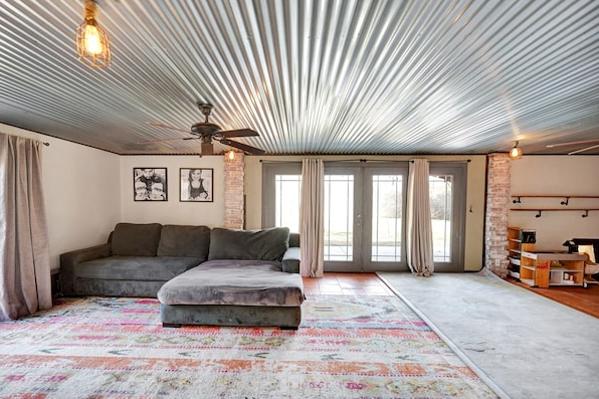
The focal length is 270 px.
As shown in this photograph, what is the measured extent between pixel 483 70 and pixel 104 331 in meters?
4.17

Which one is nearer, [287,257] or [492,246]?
[287,257]

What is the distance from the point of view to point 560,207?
5.10m

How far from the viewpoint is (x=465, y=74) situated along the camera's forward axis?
6.86 feet

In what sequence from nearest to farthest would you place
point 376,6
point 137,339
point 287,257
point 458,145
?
point 376,6, point 137,339, point 287,257, point 458,145

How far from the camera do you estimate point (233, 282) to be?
2.99 m

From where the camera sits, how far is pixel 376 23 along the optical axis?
59.8 inches

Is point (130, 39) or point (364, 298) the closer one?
point (130, 39)

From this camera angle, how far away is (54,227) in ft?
12.6

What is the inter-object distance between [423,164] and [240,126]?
3.48 meters

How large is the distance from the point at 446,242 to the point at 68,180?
6.57 m

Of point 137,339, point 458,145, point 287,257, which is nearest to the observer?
point 137,339

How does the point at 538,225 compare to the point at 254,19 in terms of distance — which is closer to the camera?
the point at 254,19

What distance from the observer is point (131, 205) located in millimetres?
5351

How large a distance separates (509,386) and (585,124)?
3093mm

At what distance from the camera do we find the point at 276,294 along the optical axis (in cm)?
285

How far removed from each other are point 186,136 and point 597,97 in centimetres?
457

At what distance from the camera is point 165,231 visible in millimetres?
4662

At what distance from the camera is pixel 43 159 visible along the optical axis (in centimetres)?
369

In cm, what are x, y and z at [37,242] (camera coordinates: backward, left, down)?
(-334, 329, 55)

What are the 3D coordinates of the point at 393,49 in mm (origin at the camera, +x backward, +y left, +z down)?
(-1781, -596, -951)

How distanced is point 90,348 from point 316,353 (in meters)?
2.10

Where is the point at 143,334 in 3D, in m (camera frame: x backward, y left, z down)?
(-2.76, 1.62, 1.39)
